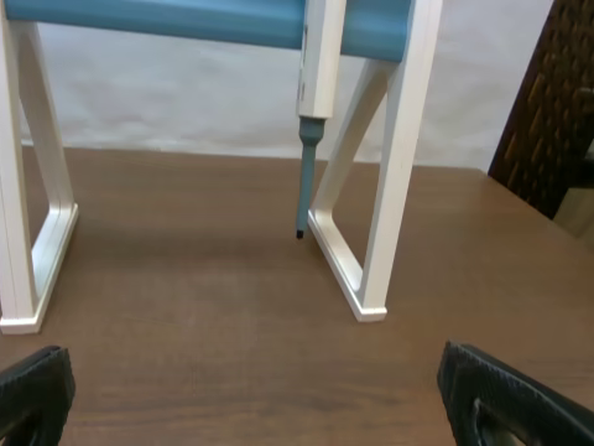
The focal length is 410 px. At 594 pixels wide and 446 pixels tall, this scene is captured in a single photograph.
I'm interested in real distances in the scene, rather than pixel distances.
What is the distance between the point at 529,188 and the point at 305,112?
72.2cm

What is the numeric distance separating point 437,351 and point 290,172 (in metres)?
0.338

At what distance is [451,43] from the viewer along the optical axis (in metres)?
0.635

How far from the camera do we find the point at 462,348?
0.318ft

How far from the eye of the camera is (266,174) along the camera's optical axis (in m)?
0.593

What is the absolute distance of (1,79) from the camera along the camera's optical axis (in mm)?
228

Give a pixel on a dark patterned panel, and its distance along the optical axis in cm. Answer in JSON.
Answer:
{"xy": [569, 87], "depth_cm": 73.5}

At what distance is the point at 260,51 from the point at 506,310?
0.442m

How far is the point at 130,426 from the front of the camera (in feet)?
0.820

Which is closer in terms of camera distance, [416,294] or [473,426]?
[473,426]

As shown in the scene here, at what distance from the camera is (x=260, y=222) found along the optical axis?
481mm

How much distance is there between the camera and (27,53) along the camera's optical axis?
27.2cm

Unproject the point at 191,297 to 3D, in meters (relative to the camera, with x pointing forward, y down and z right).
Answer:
(0.356, 0.067, -0.095)

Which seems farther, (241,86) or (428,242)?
(241,86)

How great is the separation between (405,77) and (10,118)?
26.8cm

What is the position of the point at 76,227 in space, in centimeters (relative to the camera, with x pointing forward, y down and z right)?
(40.6, 0.5, -23.3)

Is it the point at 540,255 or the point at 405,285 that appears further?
the point at 540,255

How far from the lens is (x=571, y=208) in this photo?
0.963 meters
